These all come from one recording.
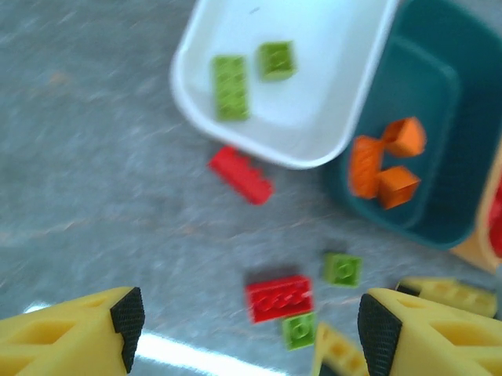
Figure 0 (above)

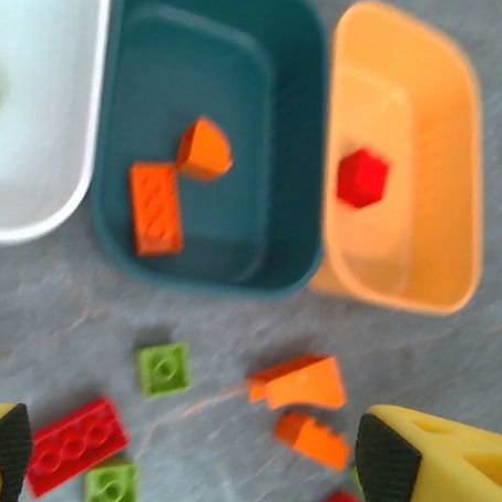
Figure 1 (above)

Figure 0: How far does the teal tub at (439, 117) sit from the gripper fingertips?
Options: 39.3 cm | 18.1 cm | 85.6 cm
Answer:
39.3 cm
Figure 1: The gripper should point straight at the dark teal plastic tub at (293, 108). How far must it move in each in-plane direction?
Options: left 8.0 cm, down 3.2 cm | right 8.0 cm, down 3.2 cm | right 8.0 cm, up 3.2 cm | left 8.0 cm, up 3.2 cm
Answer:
right 8.0 cm, up 3.2 cm
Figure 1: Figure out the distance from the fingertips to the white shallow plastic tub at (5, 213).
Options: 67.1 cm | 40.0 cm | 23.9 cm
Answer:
23.9 cm
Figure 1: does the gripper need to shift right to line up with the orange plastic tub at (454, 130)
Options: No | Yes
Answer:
Yes
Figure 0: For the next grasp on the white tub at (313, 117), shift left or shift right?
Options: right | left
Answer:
right
